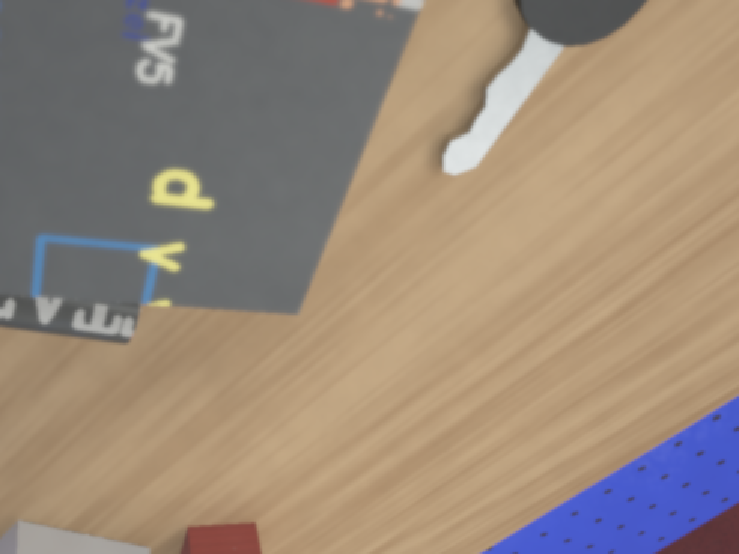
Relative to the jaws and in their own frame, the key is 3.0 centimetres right, 3.8 centimetres up and 7.1 centimetres forward.
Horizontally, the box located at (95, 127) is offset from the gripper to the left.
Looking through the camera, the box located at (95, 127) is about 9.5 centimetres away.
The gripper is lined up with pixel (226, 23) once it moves 1.9 centimetres left and 4.9 centimetres up.
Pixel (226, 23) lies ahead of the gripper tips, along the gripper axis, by 2.7 centimetres.
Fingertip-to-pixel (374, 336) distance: 9.5 centimetres.
